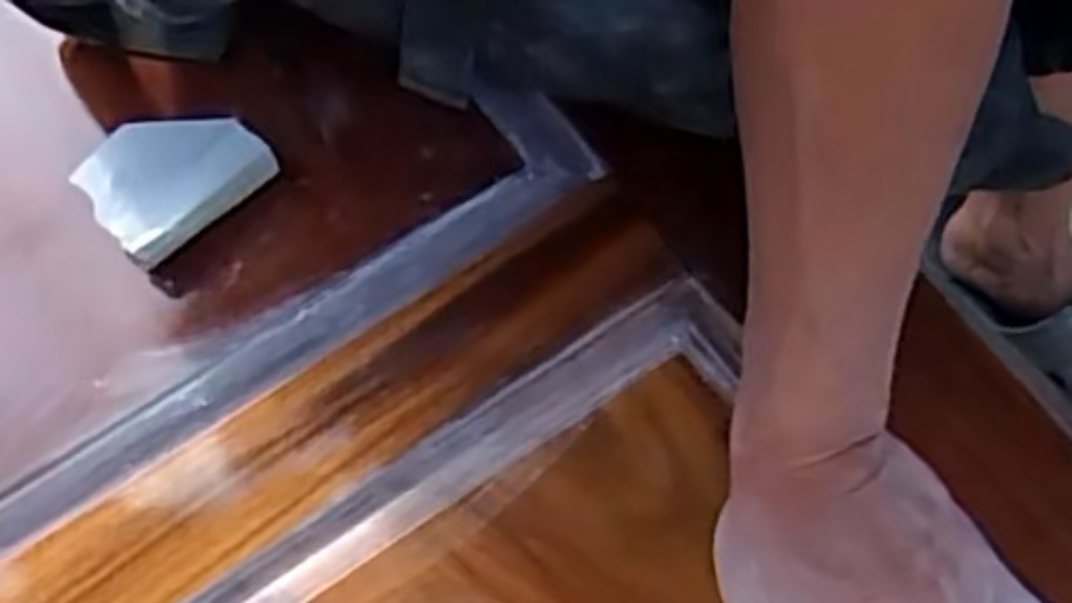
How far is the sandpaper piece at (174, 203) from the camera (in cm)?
51.8
